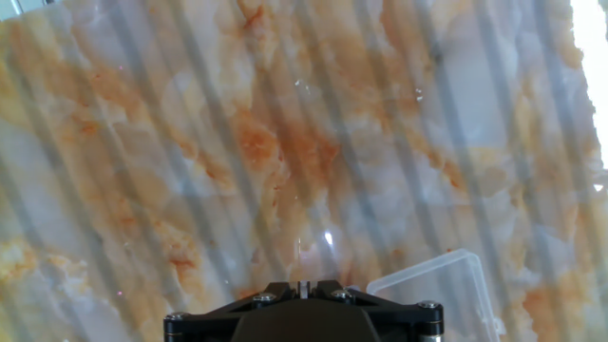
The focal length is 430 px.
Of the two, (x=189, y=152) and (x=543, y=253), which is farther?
(x=543, y=253)

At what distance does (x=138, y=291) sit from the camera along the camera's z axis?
0.330 m

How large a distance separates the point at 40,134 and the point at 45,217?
61mm

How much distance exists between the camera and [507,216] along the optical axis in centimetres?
33.1

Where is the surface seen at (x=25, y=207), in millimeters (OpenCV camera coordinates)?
(-207, 22, 315)

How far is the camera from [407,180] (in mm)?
323

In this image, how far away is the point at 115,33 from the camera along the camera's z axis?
0.297 metres

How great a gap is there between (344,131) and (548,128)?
0.499 ft

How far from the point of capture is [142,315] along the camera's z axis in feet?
1.094

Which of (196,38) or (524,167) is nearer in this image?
(196,38)

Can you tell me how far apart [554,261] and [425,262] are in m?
0.103

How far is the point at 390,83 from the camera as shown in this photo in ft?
1.017

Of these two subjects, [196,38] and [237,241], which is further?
[237,241]

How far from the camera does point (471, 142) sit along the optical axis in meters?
0.320

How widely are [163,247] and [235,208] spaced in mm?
62

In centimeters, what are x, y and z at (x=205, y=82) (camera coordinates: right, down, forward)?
(-7.2, -6.7, 30.5)

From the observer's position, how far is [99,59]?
299 millimetres

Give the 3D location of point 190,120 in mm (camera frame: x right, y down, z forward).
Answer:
(-84, -41, 309)

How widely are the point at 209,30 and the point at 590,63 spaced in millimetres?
275

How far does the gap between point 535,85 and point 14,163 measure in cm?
38.1

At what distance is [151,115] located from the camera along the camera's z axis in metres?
0.307
